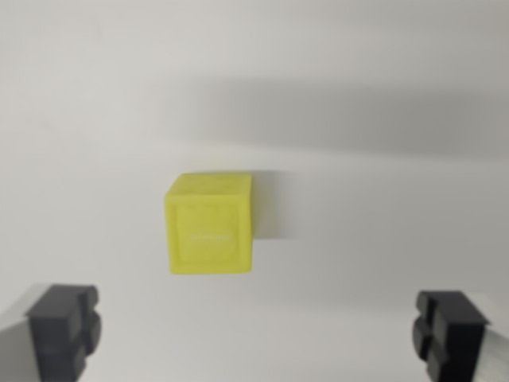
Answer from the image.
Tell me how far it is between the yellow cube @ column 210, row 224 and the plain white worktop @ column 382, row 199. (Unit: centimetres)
13.3 cm
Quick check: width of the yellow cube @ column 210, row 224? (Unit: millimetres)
54 mm
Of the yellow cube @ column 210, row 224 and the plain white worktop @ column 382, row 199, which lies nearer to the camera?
The yellow cube
